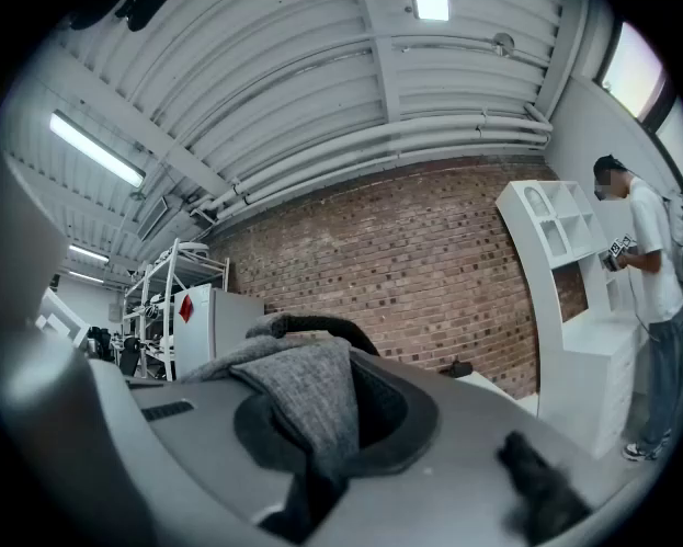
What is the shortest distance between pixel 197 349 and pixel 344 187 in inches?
68.86

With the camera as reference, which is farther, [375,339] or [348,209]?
[348,209]

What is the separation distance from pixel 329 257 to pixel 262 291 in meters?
0.726

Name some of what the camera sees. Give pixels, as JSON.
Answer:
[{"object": "grey fabric strap", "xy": [306, 398]}]

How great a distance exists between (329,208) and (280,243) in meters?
0.587

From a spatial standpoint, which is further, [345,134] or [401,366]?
[345,134]

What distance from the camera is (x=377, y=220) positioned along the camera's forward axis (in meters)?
1.319

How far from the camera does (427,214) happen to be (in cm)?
120.9

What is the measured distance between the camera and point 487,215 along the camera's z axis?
1.056m

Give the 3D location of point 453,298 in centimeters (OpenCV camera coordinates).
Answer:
(77.2, 17.5, 101.2)

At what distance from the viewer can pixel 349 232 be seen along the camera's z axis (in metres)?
1.365

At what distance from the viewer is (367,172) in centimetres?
147.5

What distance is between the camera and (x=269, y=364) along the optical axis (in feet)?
0.235

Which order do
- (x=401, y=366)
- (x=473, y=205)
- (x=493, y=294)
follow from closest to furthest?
1. (x=401, y=366)
2. (x=493, y=294)
3. (x=473, y=205)

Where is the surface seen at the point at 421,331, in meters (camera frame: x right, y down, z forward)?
(0.542, 0.394, 1.025)

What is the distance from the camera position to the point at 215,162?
4.496 feet

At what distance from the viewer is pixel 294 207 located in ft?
5.340

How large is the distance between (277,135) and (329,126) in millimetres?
508
